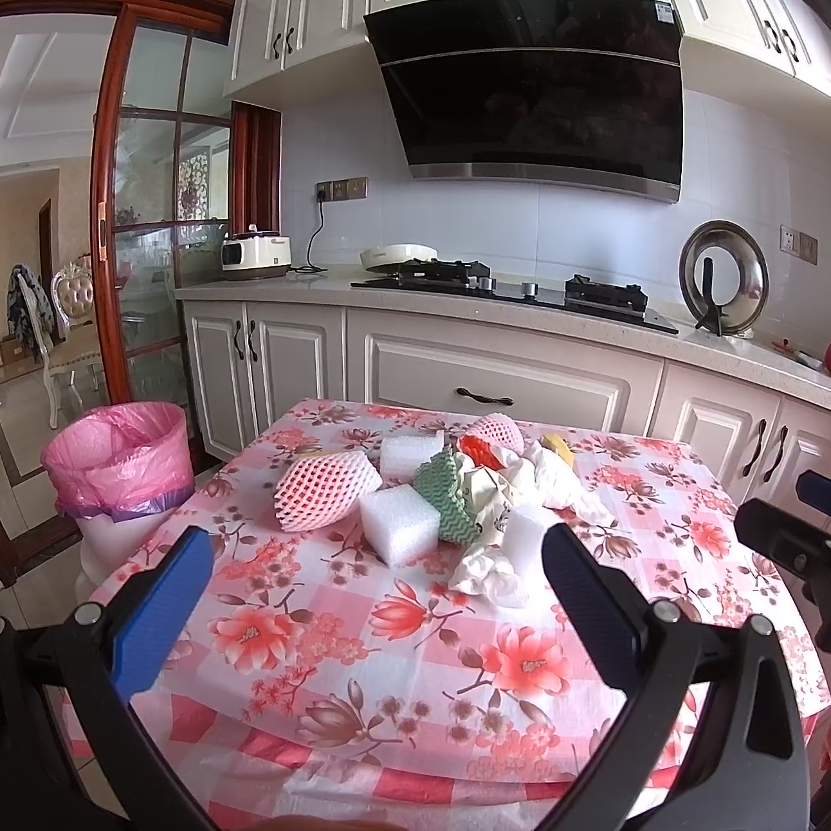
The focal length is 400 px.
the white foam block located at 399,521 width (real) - 0.078 m
